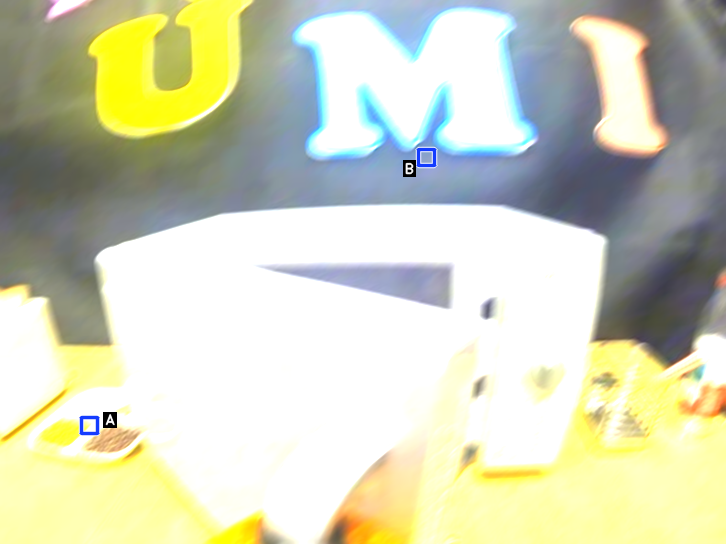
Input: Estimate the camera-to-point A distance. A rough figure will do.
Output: 43 cm
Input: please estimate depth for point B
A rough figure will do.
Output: 65 cm
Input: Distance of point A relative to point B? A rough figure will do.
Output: 64 cm
